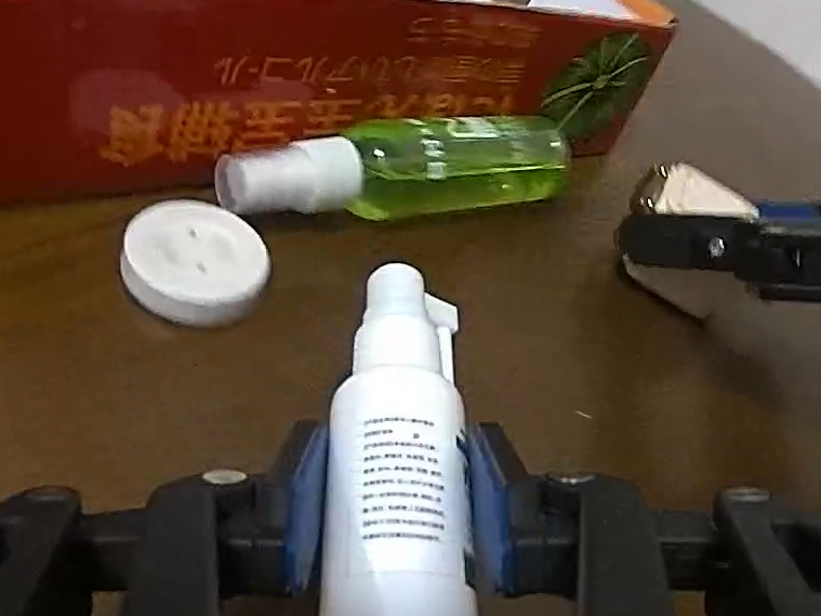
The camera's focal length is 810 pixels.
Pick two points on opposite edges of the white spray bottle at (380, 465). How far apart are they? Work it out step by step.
True span ≈ 2.3 cm
Edges: (328, 465), (465, 465)
Span in pixels = 465 - 328 = 137 px
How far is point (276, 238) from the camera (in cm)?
24.6
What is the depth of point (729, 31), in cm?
66.9
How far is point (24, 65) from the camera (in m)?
0.19
